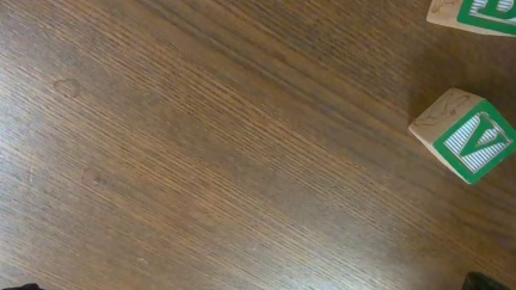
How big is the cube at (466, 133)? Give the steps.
True size ~ 4.0 cm
Edges: (435, 102), (497, 164)
Apparent size = sqrt((497 - 435)**2 + (164 - 102)**2) = 88 px
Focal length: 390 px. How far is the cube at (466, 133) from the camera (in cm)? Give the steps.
Depth = focal length * true size / apparent size = 390 * 4.0 / 88 = 17.7 cm
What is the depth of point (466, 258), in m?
0.229
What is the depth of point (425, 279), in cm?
23.6
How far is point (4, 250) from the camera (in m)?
0.243
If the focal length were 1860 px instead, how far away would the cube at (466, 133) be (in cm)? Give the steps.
Depth = focal length * true size / apparent size = 1860 * 4.0 / 88 = 84.5 cm
